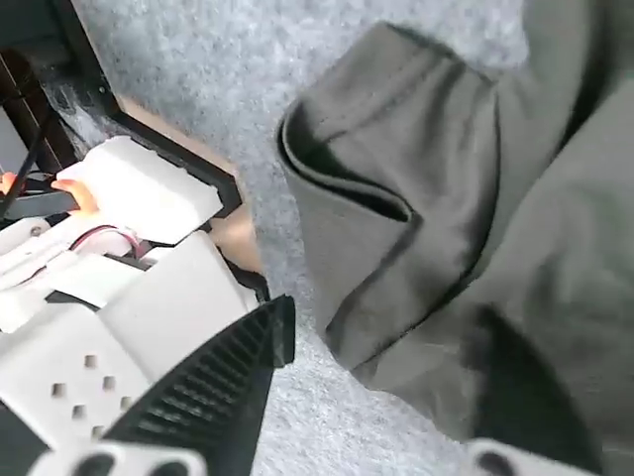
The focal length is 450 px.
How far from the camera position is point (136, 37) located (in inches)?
6.47

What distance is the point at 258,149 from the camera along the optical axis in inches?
6.64

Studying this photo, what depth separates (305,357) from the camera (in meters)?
0.233

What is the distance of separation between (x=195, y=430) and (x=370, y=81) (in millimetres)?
104

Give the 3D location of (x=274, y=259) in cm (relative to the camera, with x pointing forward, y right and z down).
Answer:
(20.0, -1.6, 1.2)

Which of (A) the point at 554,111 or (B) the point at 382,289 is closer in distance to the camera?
(A) the point at 554,111

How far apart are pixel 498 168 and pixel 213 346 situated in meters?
0.095

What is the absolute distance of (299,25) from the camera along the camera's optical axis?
135 millimetres

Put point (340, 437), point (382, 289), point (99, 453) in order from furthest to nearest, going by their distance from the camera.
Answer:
point (340, 437) > point (382, 289) > point (99, 453)

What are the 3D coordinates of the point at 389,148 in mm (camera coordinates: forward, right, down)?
(142, 25, -27)

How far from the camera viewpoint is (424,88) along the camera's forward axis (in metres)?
0.129

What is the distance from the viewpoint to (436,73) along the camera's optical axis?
126mm

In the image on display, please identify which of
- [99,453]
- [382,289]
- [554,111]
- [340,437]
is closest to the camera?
[99,453]

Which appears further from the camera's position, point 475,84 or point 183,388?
point 475,84

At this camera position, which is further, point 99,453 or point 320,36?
point 320,36

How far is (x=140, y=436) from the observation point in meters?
0.079

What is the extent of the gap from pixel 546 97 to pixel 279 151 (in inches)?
3.28

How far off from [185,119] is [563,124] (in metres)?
0.130

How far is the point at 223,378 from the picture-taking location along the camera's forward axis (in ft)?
0.322

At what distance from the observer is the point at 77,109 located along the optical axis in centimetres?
20.1

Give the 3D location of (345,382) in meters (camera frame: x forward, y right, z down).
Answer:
(0.227, 0.017, 0.075)

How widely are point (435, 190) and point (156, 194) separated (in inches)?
4.52

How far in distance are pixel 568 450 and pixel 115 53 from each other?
0.611 ft
